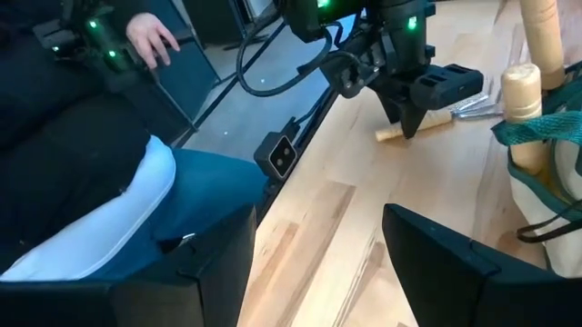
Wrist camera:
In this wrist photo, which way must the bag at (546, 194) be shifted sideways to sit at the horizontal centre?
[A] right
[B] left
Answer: B
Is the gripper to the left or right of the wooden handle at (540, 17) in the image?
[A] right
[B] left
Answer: B
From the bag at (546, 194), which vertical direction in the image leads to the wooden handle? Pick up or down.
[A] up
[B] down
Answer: A
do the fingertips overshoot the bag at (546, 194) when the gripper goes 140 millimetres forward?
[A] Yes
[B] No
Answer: A
